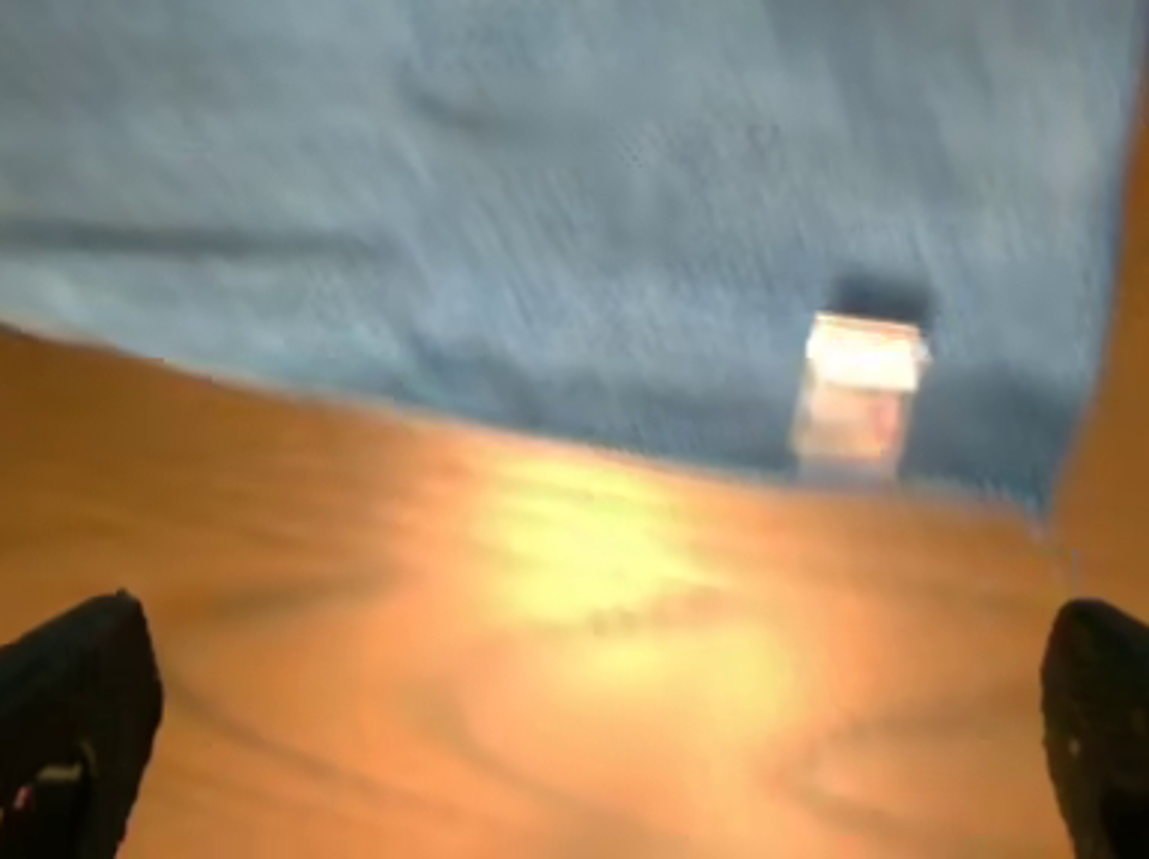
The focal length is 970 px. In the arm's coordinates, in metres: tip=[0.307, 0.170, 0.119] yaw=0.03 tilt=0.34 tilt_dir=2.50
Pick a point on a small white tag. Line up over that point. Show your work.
Small white tag: pixel (869, 356)
Going straight down, the gripper lands at: (743, 352)
Gap right in the image ≈ 0.027 m
Gap up in the image ≈ 0.001 m
Image right, in the arm's axes = (cos(yaw), sin(yaw)) = (cos(0.03), sin(0.03)) = (1.000, 0.030)
Image up, in the arm's axes = (-sin(yaw), cos(yaw)) = (-0.030, 1.000)
Move = gap right · image right + gap up · image up = 0.027 · (1.000, 0.030) + 0.001 · (-0.030, 1.000) = (0.027, 0.002) m
New position = tip + move = (0.307, 0.170) + (0.027, 0.002) = (0.334, 0.172) m
Length of the move = √(0.027² + 0.002²) = 0.027 m
Already lined up (within 0.02 m)? 0.027 ≥ 0.02, so no
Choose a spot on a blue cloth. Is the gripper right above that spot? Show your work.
Blue cloth: pixel (452, 87)
Going straight down, the gripper lands at: (743, 352)
Gap right in the image ≈ -0.067 m
Gap up in the image ≈ 0.058 m
Image right, in the arm's axes = (cos(yaw), sin(yaw)) = (cos(0.03), sin(0.03)) = (1.000, 0.030)
Image up, in the arm's axes = (-sin(yaw), cos(yaw)) = (-0.030, 1.000)
Move = gap right · image right + gap up · image up = -0.067 · (1.000, 0.030) + 0.058 · (-0.030, 1.000) = (-0.069, 0.056) m
New position = tip + move = (0.307, 0.170) + (-0.069, 0.056) = (0.238, 0.226) m
Length of the move = √((-0.069)² + 0.056²) = 0.089 m
Lined up (within 0.02 m)? 0.089 ≥ 0.02, so no
